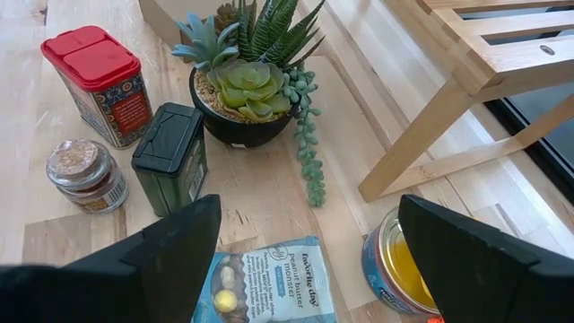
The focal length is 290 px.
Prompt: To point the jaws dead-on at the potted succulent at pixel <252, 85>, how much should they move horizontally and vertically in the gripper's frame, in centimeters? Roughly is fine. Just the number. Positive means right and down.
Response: (-4, -3)

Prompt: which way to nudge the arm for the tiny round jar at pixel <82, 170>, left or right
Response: left

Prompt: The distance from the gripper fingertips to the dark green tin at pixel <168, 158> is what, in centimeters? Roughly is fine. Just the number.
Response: 12

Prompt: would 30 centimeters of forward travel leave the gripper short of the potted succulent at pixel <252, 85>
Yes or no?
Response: no

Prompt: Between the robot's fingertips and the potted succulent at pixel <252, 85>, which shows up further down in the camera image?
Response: the robot's fingertips

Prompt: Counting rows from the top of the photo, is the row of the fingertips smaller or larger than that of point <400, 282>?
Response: smaller

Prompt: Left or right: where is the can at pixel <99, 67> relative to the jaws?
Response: left

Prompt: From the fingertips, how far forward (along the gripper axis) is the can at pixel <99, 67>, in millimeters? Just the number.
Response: 131

